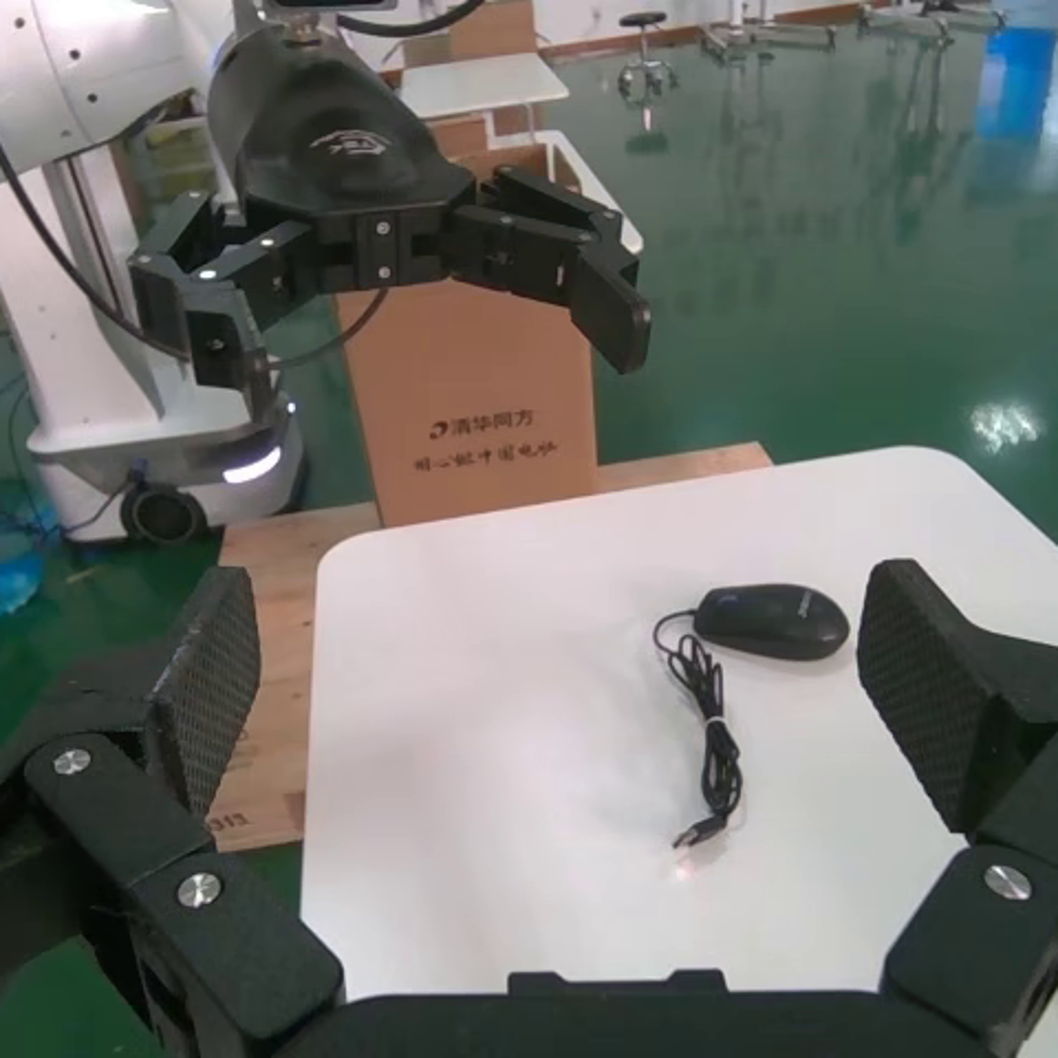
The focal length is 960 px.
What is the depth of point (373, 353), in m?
1.57
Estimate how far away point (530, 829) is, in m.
0.57
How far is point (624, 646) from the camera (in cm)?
70.4
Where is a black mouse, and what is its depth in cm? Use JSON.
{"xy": [770, 622], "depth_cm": 68.2}
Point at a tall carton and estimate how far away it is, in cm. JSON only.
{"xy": [472, 397], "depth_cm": 163.7}
